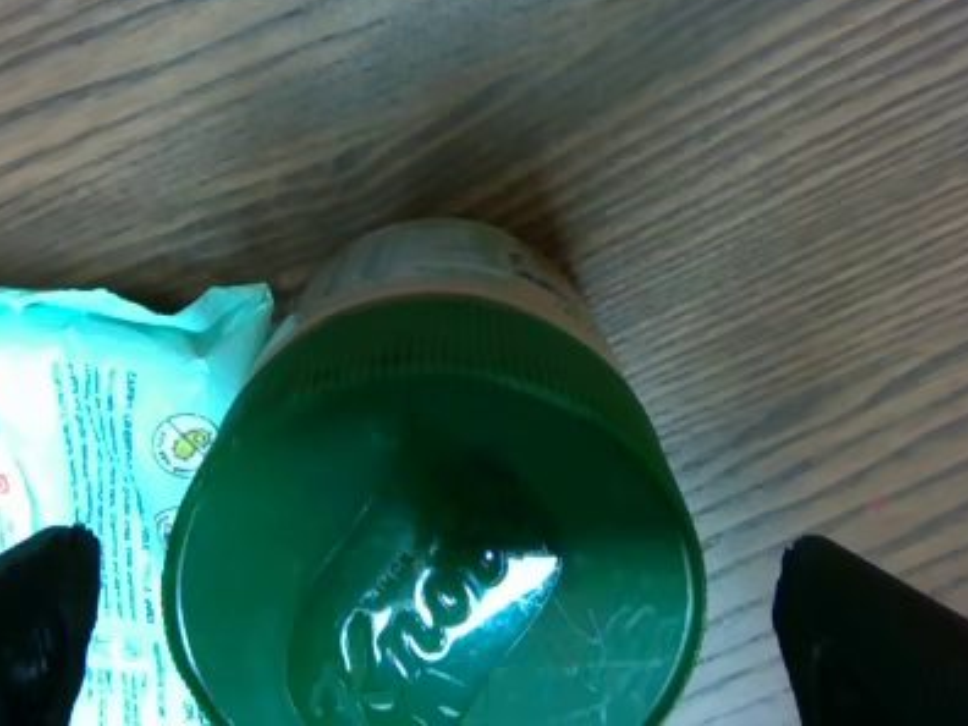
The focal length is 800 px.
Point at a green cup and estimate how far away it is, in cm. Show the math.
Location: (436, 570)
Endpoints: (199, 473), (668, 473)
Apparent size = 668 − 199 = 469 px
True size ≈ 5.5 cm
Distance = focal length × true size ÷ apparent size = 800 × 5.5 ÷ 469 = 9.4 cm
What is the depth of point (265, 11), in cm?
15.6
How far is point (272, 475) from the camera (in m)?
0.09
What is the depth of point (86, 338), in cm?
14.8
